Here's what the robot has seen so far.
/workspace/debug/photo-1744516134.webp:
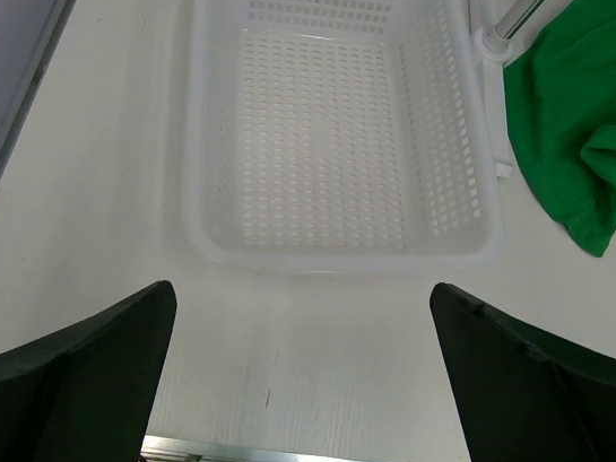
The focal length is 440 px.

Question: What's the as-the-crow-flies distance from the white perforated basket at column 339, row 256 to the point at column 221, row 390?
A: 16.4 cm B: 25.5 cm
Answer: A

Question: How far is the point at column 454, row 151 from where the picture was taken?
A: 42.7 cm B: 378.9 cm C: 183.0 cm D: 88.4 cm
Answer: A

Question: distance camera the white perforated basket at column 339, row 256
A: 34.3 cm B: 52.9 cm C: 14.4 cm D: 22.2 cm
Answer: A

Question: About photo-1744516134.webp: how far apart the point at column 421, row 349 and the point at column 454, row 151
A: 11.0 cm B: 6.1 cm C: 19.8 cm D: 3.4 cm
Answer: C

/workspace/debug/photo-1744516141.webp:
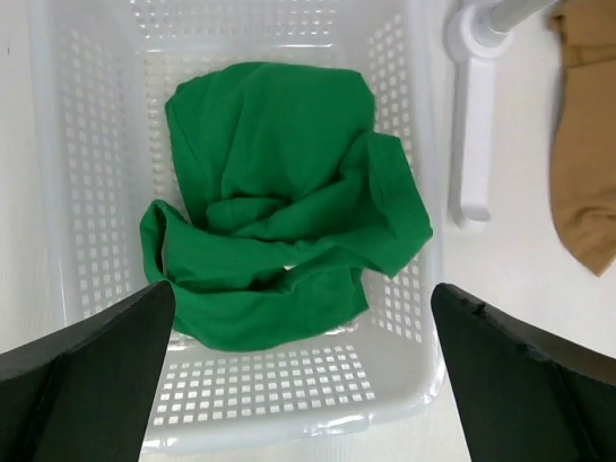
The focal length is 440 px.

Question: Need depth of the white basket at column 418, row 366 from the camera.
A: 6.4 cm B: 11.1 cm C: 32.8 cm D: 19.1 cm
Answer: C

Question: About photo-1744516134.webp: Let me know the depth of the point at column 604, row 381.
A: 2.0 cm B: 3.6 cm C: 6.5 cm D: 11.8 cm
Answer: C

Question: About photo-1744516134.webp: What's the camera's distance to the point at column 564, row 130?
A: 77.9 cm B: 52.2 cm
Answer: B

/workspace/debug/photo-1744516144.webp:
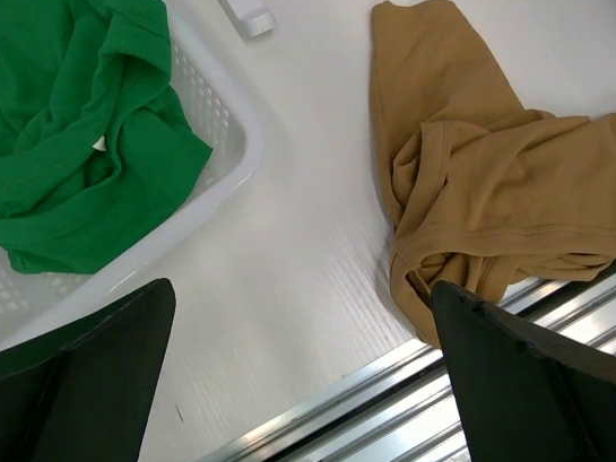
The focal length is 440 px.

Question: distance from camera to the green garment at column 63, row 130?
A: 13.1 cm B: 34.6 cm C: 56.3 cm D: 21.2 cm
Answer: B

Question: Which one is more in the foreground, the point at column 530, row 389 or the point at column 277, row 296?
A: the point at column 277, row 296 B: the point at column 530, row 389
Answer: B

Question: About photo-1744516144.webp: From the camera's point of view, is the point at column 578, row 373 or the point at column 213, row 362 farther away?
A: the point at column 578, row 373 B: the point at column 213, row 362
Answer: B

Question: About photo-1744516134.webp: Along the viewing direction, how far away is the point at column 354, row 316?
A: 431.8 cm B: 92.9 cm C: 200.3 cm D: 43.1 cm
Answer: D

